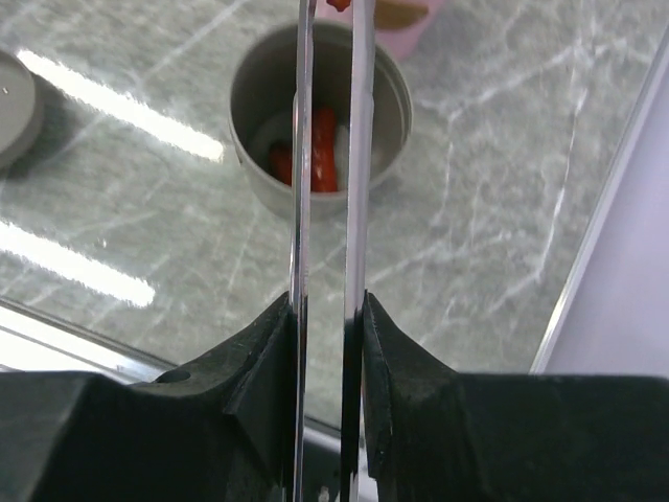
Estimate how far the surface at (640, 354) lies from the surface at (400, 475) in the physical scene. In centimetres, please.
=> ~43.4 centimetres
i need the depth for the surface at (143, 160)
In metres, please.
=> ~0.362 metres
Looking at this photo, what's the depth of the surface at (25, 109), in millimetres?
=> ~342 millimetres
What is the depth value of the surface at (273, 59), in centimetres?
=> ~25.0 centimetres
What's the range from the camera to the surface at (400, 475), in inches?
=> ~2.1 inches
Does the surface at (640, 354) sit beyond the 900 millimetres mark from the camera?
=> no
